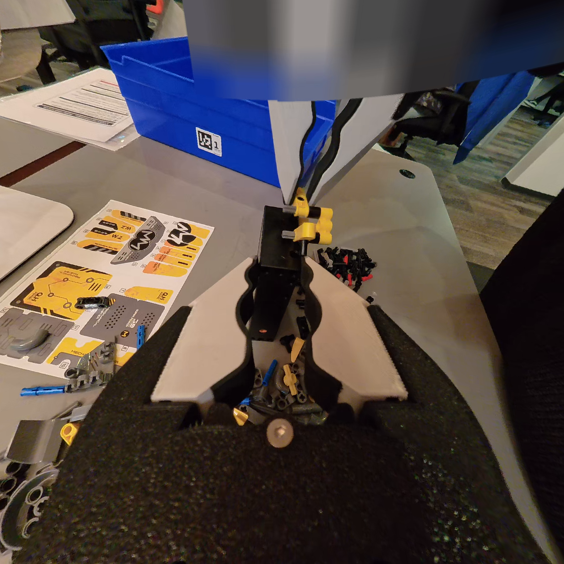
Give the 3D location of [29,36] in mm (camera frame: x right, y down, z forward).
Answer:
(-196, -191, 184)

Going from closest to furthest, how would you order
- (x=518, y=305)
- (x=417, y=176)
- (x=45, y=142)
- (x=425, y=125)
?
(x=518, y=305) → (x=45, y=142) → (x=417, y=176) → (x=425, y=125)

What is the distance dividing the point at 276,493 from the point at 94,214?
331 mm

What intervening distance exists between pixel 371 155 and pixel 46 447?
2.050 feet

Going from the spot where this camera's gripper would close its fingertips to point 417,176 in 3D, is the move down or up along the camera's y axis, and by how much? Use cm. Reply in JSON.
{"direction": "up", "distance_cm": 20.5}

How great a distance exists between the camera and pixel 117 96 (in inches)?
17.86

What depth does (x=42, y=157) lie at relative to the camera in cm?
31.0

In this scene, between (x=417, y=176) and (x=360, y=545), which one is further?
(x=417, y=176)

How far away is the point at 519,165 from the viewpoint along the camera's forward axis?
229.0 centimetres

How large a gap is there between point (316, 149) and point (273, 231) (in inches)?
11.39

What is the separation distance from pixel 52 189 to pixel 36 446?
0.280 meters

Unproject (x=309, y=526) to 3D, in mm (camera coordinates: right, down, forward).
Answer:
(5, 41, 40)

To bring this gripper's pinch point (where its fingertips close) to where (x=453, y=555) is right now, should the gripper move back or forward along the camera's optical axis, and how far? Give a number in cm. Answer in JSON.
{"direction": "back", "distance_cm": 11.5}

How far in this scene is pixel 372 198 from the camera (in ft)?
1.336

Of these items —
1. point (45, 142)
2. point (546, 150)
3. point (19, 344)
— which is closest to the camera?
point (19, 344)

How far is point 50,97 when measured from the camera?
404mm

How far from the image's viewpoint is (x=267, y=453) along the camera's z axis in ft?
0.160

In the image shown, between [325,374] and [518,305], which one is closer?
[325,374]

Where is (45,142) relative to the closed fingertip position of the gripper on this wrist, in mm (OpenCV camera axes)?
(-330, -181, 177)

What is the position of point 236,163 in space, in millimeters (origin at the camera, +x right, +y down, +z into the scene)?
(-69, -182, 362)

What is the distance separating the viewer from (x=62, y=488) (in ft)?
0.154

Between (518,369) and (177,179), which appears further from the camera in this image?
(177,179)

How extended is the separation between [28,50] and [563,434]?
1.564ft

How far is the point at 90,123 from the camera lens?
37.9cm

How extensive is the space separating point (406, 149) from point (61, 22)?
2948 mm

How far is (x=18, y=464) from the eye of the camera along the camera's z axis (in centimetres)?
13.8

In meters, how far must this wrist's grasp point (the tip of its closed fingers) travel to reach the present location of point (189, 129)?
0.315
